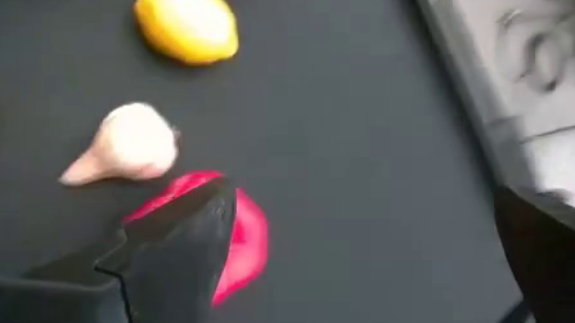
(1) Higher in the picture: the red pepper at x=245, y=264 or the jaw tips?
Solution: The jaw tips
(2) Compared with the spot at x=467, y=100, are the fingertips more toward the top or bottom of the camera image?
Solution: Bottom
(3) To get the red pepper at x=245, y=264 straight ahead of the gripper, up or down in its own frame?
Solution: Down
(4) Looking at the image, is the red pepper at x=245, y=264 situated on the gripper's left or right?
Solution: Left
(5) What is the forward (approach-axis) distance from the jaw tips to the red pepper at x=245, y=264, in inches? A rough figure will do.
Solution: 4 in
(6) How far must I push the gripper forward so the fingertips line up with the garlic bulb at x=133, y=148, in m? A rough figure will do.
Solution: 0.13 m
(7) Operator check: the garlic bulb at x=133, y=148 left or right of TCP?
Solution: Left
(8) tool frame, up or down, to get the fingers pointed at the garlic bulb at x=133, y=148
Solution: Down
